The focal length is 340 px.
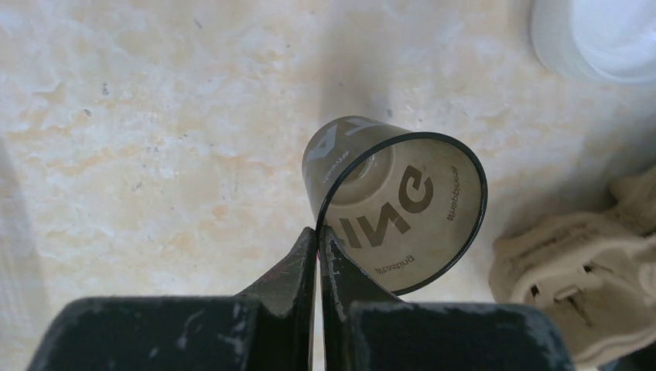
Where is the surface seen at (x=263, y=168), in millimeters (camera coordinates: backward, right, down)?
(-283, -55, -17)

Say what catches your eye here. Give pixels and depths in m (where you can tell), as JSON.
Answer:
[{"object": "lidless grey cup", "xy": [403, 209], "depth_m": 0.198}, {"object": "cardboard carrier", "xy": [573, 279]}]

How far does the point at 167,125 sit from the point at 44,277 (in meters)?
0.21

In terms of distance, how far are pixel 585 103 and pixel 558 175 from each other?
0.06 meters

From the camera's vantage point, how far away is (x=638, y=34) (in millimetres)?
201

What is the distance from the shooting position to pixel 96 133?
0.27 metres

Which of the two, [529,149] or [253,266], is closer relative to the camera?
[529,149]

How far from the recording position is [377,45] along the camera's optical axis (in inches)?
9.78

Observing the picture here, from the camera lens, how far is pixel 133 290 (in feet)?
1.08

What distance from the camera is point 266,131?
27.1cm

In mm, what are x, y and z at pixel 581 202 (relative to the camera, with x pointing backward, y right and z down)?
(-296, 226, 13)

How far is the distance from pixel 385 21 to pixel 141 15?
0.582 ft

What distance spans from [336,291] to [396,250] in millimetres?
110

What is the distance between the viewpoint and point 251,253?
313 mm

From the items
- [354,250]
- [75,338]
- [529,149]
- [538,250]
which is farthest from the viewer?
[529,149]

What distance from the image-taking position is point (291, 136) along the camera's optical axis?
273 millimetres

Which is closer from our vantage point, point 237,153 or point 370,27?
point 370,27

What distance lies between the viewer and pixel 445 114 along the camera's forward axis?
0.876 feet
